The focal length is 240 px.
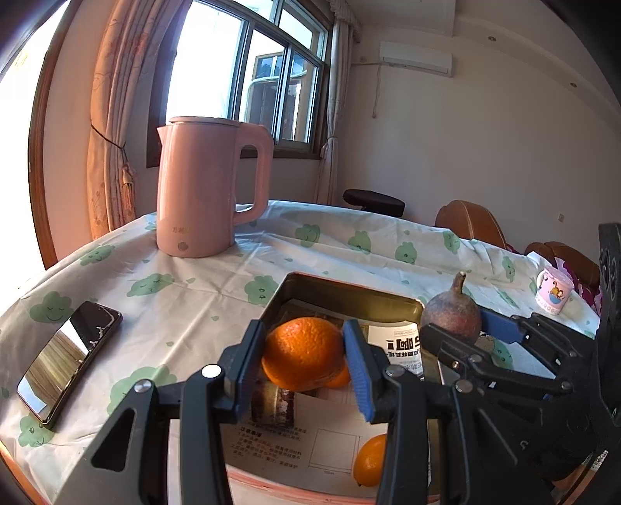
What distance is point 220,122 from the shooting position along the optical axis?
27.6 cm

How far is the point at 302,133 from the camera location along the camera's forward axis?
2048 millimetres

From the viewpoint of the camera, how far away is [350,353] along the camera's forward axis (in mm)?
100

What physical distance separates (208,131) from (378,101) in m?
2.524

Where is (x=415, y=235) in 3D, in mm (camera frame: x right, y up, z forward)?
(221, 61, 434)

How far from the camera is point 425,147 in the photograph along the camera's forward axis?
6.589 ft

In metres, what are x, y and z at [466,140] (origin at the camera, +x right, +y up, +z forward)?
(1.677, 1.296, 1.761)

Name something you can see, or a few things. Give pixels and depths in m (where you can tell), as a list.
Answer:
- phone [70,357]
- shallow rectangular tin [349,297]: 0.251 m

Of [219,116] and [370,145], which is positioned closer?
[219,116]

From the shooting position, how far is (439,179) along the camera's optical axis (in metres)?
2.066

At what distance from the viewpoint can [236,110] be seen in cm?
117.9

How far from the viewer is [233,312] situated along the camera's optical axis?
24.3cm

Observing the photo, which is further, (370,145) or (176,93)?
(370,145)

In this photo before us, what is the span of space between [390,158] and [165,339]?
8.479 ft

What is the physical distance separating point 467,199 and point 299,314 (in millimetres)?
2565

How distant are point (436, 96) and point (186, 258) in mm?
2720

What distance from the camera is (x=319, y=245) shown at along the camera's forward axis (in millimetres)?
405

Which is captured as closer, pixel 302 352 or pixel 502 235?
pixel 302 352
